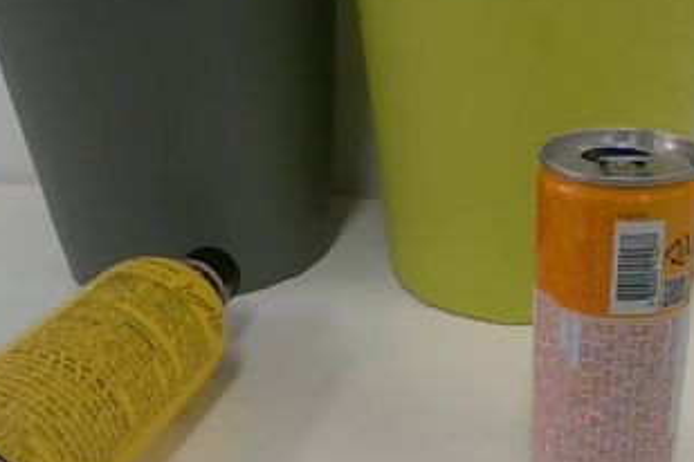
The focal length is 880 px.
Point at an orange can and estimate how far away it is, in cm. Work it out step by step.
Position in the image: (616, 342)
Edge pixels: (533, 328), (685, 332)
Apparent size = sqrt((685 - 533)^2 + (332 - 328)^2) = 152 px
True size ≈ 4.9 cm
Depth = focal length * true size / apparent size = 880 * 4.9 / 152 = 28.4 cm
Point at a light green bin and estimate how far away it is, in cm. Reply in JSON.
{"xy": [533, 45], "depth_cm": 37.7}
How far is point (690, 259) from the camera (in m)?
0.271
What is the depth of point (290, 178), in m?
0.475
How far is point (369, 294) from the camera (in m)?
0.481
